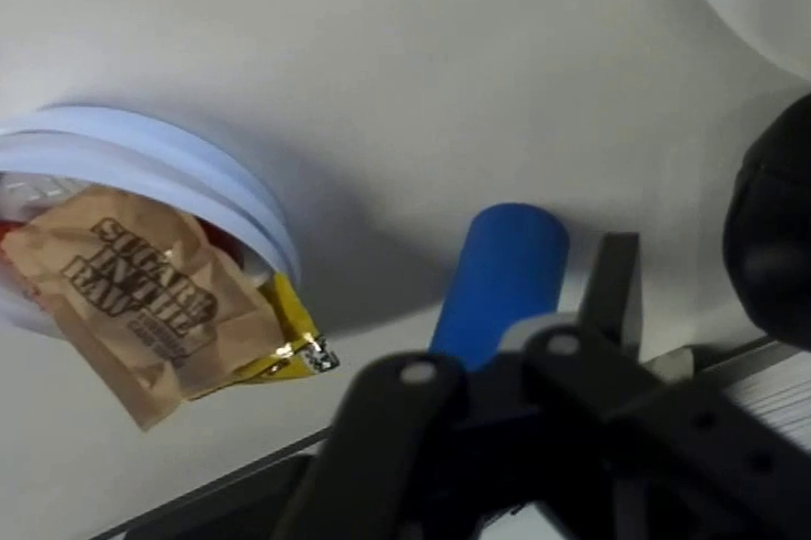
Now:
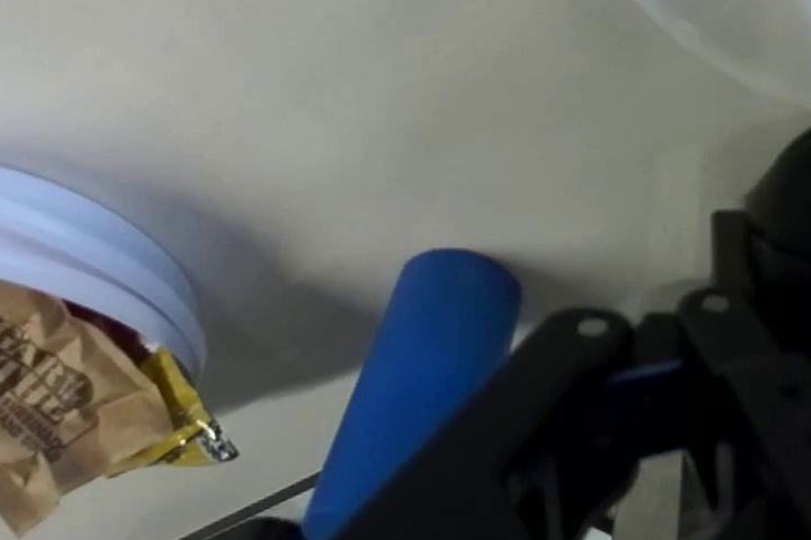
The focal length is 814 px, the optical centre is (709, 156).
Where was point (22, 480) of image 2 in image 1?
[148, 384]
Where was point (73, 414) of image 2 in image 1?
[198, 328]
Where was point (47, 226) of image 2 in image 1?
[197, 168]
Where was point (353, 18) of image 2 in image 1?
[474, 9]
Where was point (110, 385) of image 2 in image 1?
[231, 304]
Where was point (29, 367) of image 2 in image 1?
[164, 287]
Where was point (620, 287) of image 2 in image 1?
[651, 242]
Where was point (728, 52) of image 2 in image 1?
[771, 44]
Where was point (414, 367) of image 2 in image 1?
[494, 291]
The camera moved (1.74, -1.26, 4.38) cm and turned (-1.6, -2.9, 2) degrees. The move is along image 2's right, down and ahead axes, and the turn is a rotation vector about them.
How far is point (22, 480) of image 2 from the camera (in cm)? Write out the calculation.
Same point in image 1: (148, 384)
Lens distortion: small
Without the rotation = (148, 384) rotated by (1.6, 2.9, -2) degrees = (218, 371)
Disparity in x = 218 − 22 = 196 px
Pixels from centre = 218 − 709 = -491 px
Depth = (focal length × move right − pixels from centre × move ahead) / disparity = (814 × 1.74 − (-491) × 4.38) / 196 = (1416.36 − (-2150.58)) / 196 = 3566.94 / 196 = 18.2 cm
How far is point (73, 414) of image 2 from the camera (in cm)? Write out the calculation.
Same point in image 1: (198, 328)
Lens distortion: small
Without the rotation = (198, 328) rotated by (1.6, 2.9, -2) degrees = (262, 316)
Disparity in x = 262 − 73 = 189 px
Pixels from centre = 262 − 709 = -447 px
Depth = (focal length × move right − pixels from centre × move ahead) / disparity = (814 × 1.74 − (-447) × 4.38) / 189 = (1416.36 − (-1957.86)) / 189 = 3374.22 / 189 = 17.9 cm
